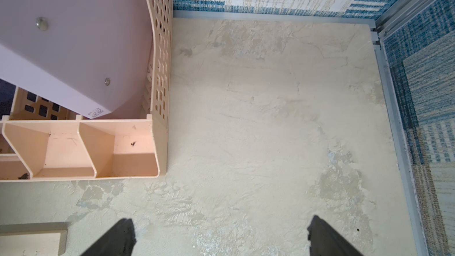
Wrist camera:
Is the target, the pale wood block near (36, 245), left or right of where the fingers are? left
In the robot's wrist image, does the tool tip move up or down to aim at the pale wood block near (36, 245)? down
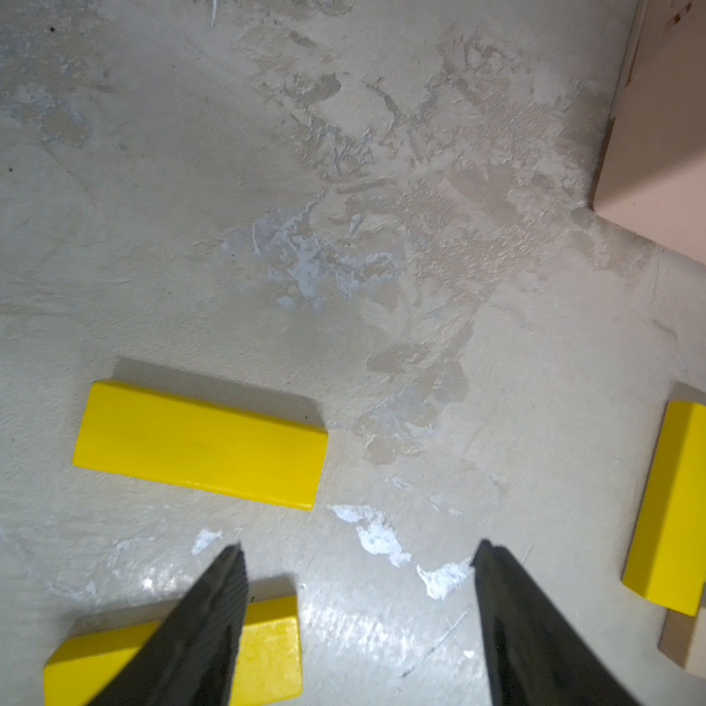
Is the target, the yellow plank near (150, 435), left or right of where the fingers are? left
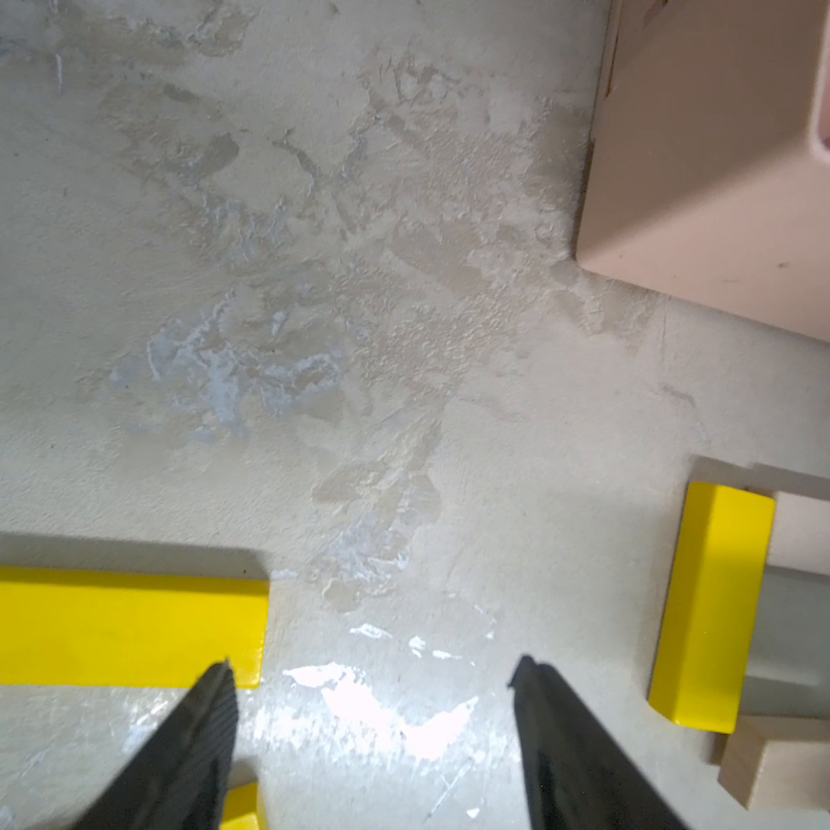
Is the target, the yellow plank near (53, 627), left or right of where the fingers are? left
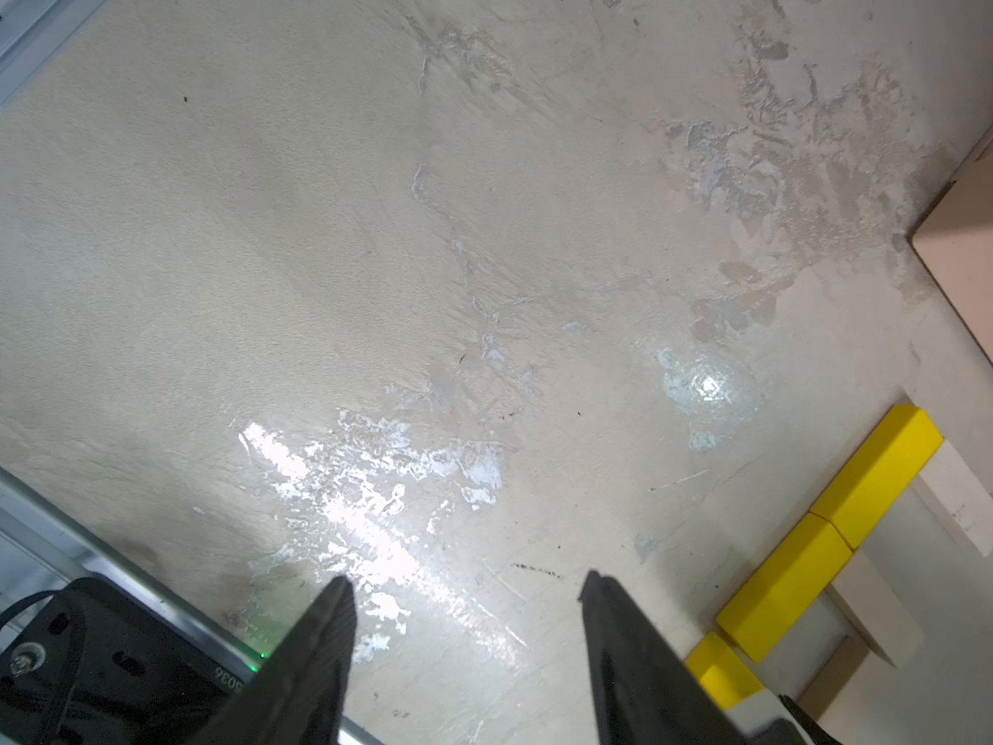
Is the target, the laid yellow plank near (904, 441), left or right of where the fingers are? right
